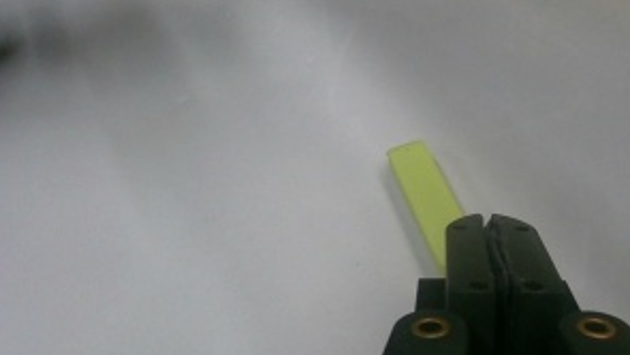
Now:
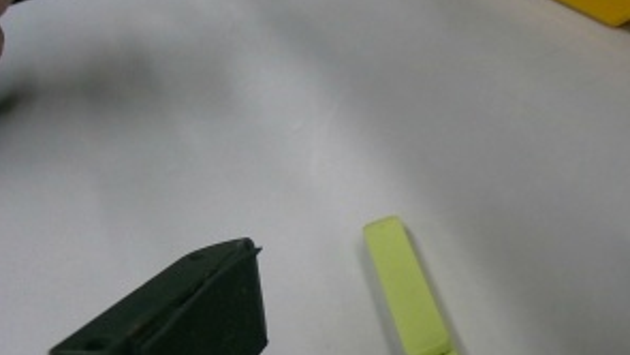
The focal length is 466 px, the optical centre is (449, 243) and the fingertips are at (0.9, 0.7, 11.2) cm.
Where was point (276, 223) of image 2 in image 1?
[295, 153]
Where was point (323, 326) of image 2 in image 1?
[351, 245]
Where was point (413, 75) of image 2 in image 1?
[424, 13]
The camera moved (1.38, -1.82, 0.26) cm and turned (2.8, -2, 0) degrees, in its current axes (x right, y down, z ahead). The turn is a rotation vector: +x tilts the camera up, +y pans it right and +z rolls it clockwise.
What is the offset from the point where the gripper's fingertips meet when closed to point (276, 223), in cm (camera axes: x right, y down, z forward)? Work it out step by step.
Same point in image 1: (295, 153)
Lens distortion: small
With the camera's turn undone = (295, 153) rotated by (-2.8, 2, 0) degrees = (314, 177)
Shift in y = 177 − 223 = -46 px
Pixels from centre = 177 − 243 = -66 px
Depth = (focal length × move down − pixels from centre × move ahead) / shift = (466 × (-1.82) − (-66) × 0.26) / (-46) = (-848.12 − (-17.16)) / (-46) = -830.96 / (-46) = 18.1 cm
Right of the camera = (x − centre x) × depth / focal length = (276 − 449) × 18.1 / 466 = -6.7 cm
Down from the camera = (y − centre y) × depth / focal length = (223 − 243) × 18.1 / 466 = -0.8 cm
Offset = (right, down, depth) − fingertips = (-6.7, -0.8, 18.1) − (0.9, 0.7, 11.2) = (-7.6, -1.5, 6.9) cm
Between the fingers? no
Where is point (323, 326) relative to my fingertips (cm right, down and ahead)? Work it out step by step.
Same point in image 1: (351, 245)
Lens distortion: small
With the camera's turn undone = (351, 245) rotated by (-2.8, 2, 0) degrees = (368, 268)
Shift in y = 268 − 326 = -58 px
Pixels from centre = 268 − 243 = 25 px
Depth = (focal length × move down − pixels from centre × move ahead) / shift = (466 × (-1.82) − 25 × 0.26) / (-58) = (-848.12 − 6.5) / (-58) = -854.62 / (-58) = 14.7 cm
Right of the camera = (x − centre x) × depth / focal length = (323 − 449) × 14.7 / 466 = -4.0 cm
Down from the camera = (y − centre y) × depth / focal length = (326 − 243) × 14.7 / 466 = 2.6 cm
Offset = (right, down, depth) − fingertips = (-4.0, 2.6, 14.7) − (0.9, 0.7, 11.2) = (-4.9, 1.9, 3.5) cm
Between the fingers? no
